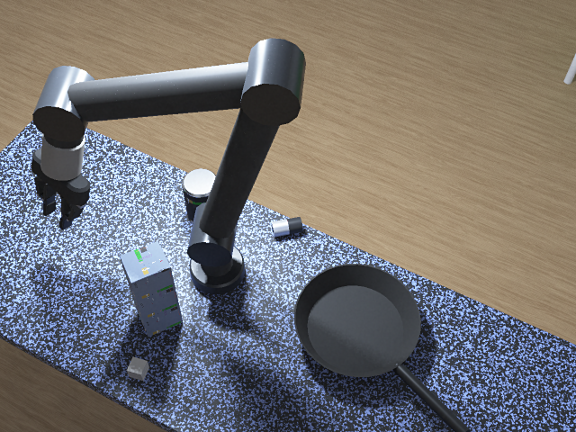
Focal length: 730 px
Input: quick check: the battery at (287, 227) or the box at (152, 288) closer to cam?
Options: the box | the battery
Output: the box
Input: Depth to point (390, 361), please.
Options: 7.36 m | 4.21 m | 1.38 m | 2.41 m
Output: 1.38 m
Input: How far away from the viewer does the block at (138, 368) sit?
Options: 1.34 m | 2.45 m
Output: 1.34 m
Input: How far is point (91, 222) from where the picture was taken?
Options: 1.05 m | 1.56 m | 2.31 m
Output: 1.56 m
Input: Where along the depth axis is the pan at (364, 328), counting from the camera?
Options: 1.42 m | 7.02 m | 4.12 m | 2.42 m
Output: 1.42 m
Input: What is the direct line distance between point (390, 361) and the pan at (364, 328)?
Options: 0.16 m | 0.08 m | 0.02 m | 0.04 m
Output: 0.08 m
